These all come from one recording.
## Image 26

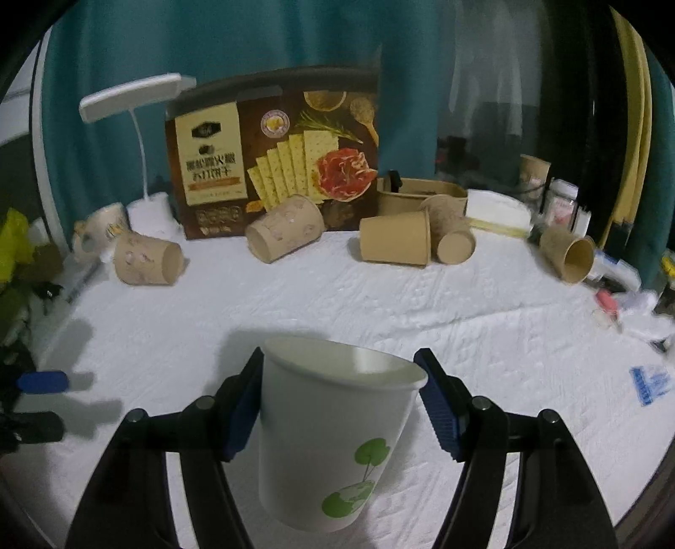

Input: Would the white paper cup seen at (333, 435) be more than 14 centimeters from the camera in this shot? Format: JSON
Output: {"answer": false}
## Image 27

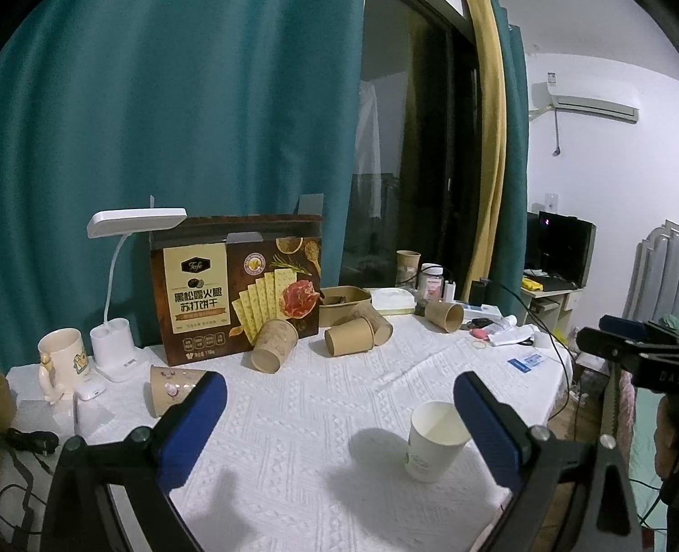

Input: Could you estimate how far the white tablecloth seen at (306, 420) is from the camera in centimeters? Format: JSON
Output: {"answer_cm": 35.9}
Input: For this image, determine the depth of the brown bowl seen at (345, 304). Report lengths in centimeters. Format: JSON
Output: {"answer_cm": 66.1}
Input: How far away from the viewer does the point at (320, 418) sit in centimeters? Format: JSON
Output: {"answer_cm": 36.7}
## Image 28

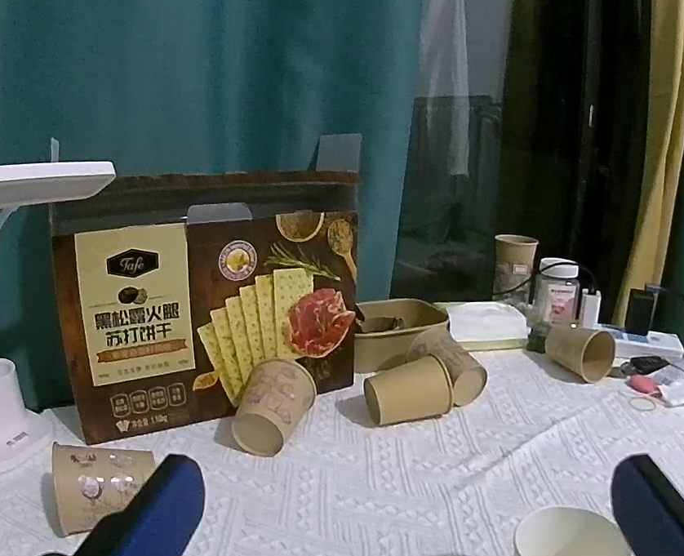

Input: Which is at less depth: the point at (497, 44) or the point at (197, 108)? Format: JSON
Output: {"answer": "point at (197, 108)"}
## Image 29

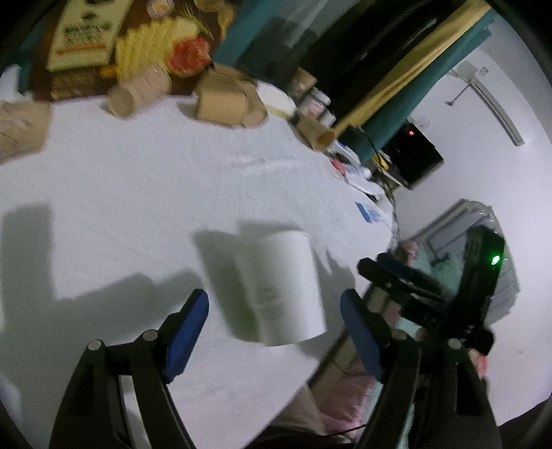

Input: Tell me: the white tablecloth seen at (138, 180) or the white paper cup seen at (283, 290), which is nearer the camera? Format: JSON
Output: {"answer": "white paper cup"}
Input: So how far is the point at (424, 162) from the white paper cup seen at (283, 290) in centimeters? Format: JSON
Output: {"answer_cm": 194.6}
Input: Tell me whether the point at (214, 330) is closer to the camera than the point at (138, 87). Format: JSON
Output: {"answer": true}
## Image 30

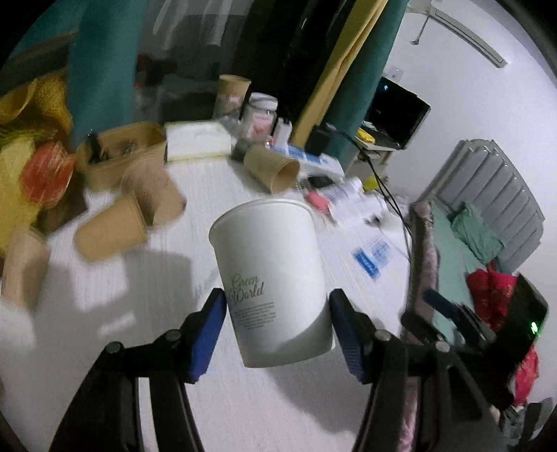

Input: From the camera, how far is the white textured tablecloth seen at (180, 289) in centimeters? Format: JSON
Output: {"answer_cm": 22.4}
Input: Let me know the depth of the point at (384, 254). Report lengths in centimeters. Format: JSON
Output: {"answer_cm": 38.6}
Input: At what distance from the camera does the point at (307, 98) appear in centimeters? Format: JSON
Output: {"answer_cm": 80.9}
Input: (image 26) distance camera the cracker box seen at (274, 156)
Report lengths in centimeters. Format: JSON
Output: {"answer_cm": 33.7}
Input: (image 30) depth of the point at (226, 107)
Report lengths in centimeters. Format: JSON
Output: {"answer_cm": 44.3}
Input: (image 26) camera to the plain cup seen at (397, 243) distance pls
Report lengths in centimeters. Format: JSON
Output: {"answer_cm": 29.7}
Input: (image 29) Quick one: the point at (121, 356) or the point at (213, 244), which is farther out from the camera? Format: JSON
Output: {"answer": "point at (213, 244)"}
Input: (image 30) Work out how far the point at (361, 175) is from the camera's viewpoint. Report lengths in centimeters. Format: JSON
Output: {"answer_cm": 151.9}
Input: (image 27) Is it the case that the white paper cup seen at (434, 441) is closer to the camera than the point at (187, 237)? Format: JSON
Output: {"answer": true}
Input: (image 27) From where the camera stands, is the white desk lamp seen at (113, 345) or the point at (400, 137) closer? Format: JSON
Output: {"answer": "white desk lamp seen at (113, 345)"}
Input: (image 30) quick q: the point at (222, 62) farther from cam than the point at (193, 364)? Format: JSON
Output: {"answer": true}
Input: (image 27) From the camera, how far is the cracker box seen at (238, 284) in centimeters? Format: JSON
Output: {"answer_cm": 48.8}
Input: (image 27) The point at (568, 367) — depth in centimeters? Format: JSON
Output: {"answer_cm": 51.0}
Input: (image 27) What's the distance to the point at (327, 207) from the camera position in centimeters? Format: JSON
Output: {"answer_cm": 66.4}
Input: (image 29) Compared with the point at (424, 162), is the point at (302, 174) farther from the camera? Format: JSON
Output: {"answer": false}
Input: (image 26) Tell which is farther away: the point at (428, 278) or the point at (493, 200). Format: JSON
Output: {"answer": "point at (493, 200)"}
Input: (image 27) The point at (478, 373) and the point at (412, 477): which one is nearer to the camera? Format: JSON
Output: {"answer": "point at (412, 477)"}
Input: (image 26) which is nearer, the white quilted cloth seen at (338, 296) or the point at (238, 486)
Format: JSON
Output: {"answer": "point at (238, 486)"}
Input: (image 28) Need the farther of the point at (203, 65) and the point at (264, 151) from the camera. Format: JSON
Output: {"answer": "point at (264, 151)"}
